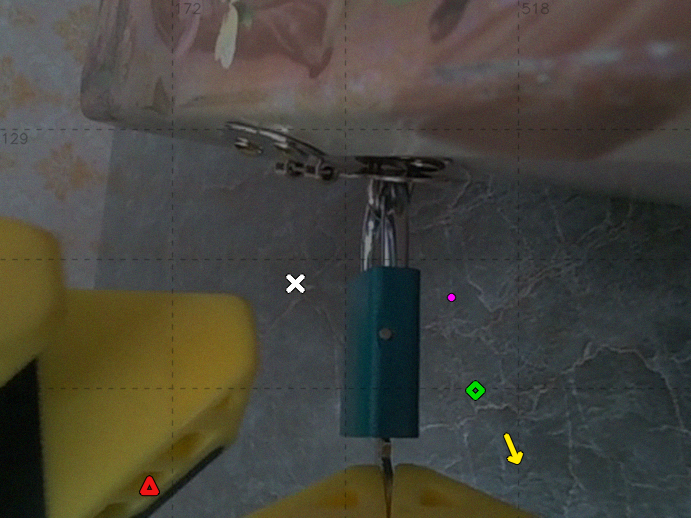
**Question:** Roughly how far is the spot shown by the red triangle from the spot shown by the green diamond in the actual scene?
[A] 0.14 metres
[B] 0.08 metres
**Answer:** [B]

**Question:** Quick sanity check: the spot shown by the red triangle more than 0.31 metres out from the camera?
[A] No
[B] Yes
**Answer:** [A]

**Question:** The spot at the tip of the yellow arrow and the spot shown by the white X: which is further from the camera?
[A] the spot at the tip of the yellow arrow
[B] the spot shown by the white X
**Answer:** [B]

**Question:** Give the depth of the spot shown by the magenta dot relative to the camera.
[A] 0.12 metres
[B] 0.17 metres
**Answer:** [B]

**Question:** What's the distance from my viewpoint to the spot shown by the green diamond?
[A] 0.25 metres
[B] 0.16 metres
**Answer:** [B]

